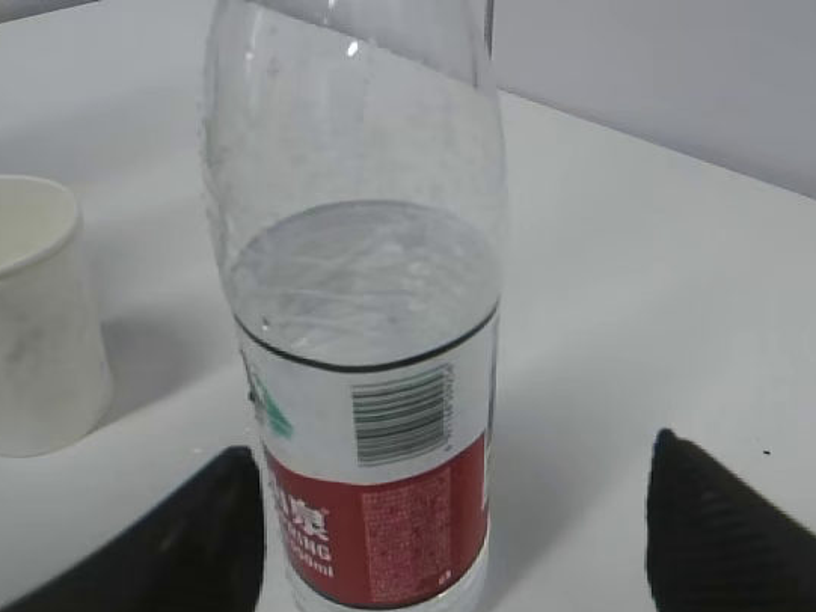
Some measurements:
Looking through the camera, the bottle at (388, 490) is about 171 mm away.
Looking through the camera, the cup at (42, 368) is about 264 mm away.
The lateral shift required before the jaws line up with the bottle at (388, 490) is 15 mm to the left.
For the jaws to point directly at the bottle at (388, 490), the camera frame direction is down.
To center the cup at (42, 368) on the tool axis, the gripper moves 144 mm to the left and 47 mm down.
